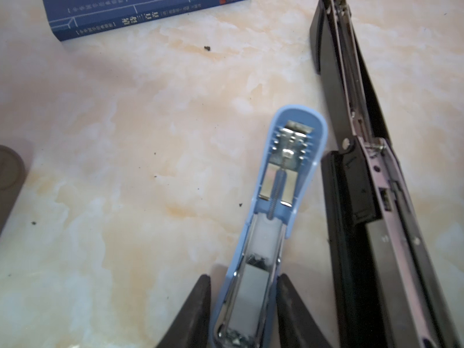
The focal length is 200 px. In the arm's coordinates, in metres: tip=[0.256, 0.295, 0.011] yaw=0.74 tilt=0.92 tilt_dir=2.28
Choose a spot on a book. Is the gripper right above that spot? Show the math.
Book: pixel (76, 18)
Going straight down, the gripper lands at: (240, 285)
Error right in the picture ≈ -0.135 m
Error up in the picture ≈ 0.186 m
Picture right, in the arm's axes = (cos(yaw), sin(yaw)) = (cos(0.74), sin(0.74)) = (0.738, 0.674)
Picture up, in the arm's axes = (-sin(yaw), cos(yaw)) = (-0.674, 0.738)
Move = error right * picture right + error up * picture up = -0.135 * (0.738, 0.674) + 0.186 * (-0.674, 0.738) = (-0.225, 0.046) m
New position = tip + move = (0.256, 0.295) + (-0.225, 0.046) = (0.031, 0.341) m
Length of the move = sqrt((-0.225)^2 + 0.046^2) = 0.230 m
Lined up (within 0.02 m)? 0.230 >= 0.02, so no
